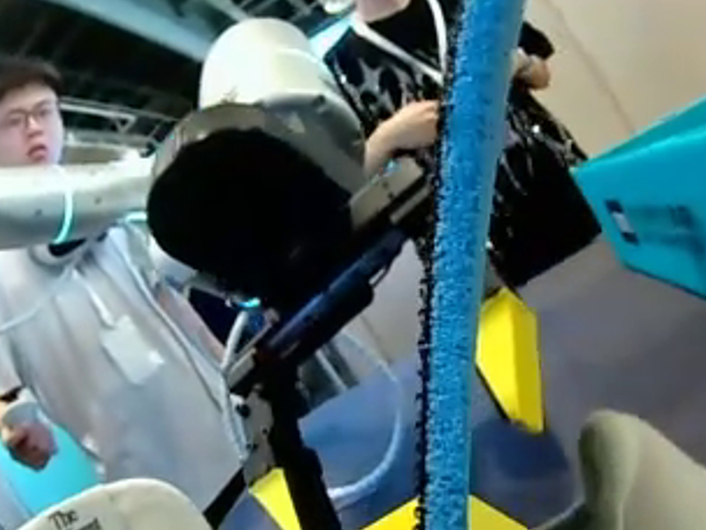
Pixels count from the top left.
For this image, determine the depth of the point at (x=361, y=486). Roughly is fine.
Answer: Approximately 16 in.
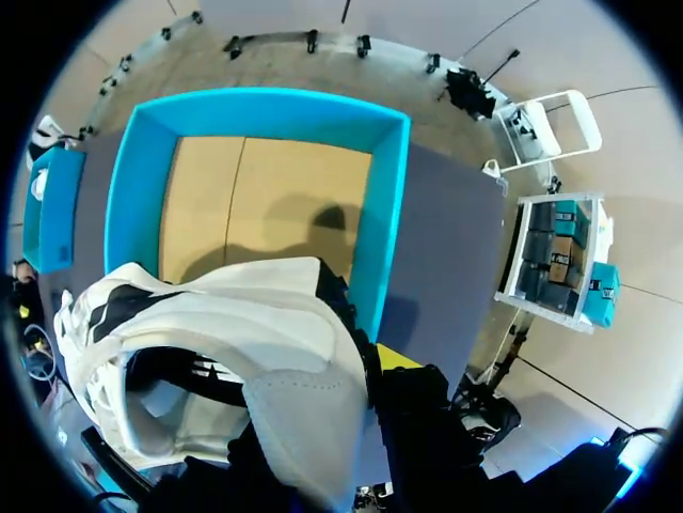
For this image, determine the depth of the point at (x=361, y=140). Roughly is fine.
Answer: Approximately 11 in.
